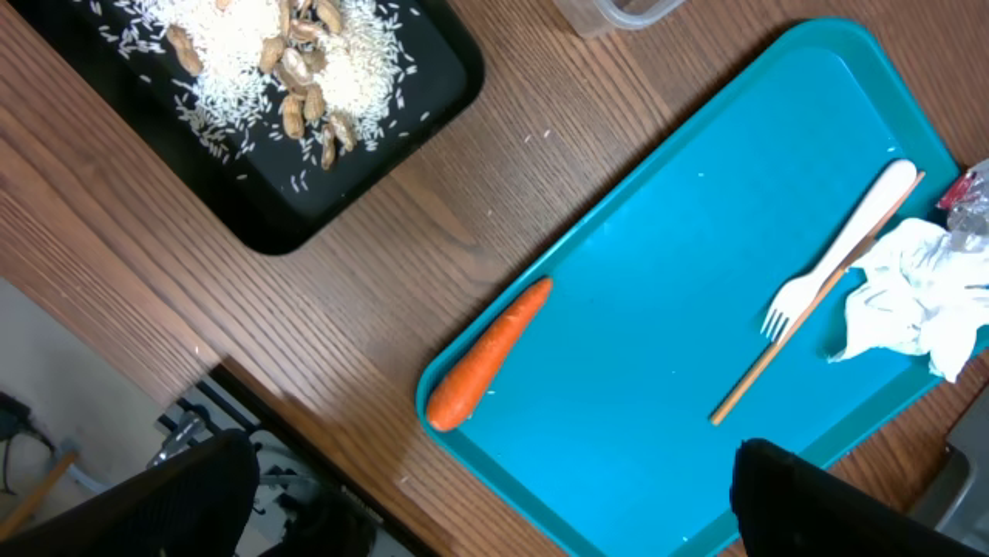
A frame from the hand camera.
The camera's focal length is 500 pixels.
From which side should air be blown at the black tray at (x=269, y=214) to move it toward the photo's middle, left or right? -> left
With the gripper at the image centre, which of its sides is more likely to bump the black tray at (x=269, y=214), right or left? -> left
